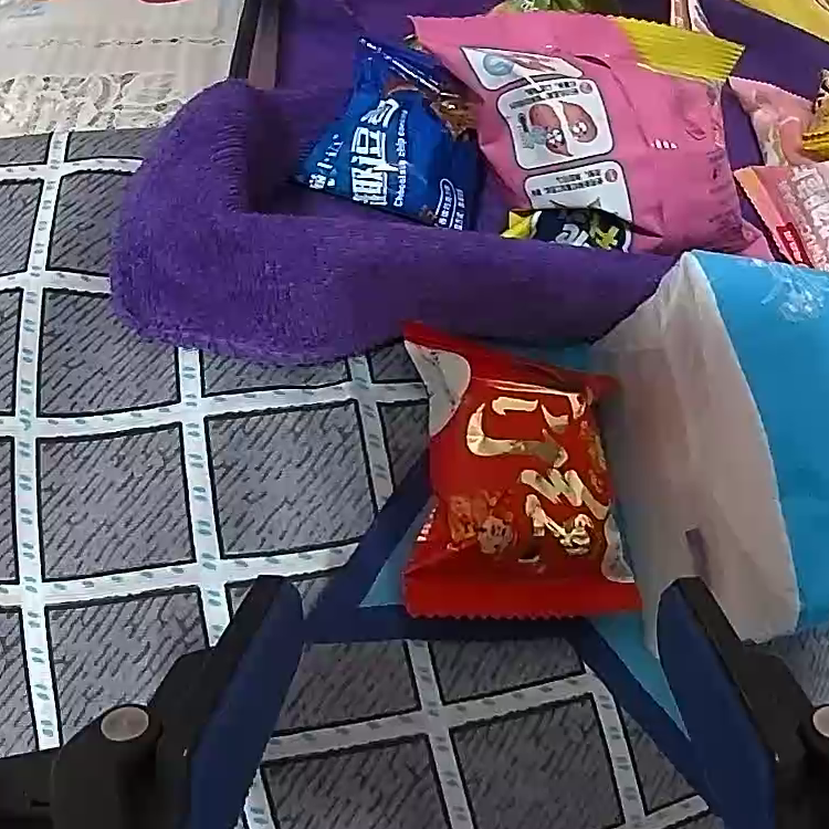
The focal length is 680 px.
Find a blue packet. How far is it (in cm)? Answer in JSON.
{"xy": [394, 156], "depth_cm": 18.0}
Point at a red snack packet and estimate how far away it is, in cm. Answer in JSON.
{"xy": [521, 488], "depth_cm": 14.3}
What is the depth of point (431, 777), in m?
0.129
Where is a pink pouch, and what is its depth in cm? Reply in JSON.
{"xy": [581, 123], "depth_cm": 15.3}
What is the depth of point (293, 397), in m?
0.158
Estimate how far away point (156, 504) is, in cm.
13.8
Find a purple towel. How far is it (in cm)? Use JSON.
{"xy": [272, 277], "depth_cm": 14.0}
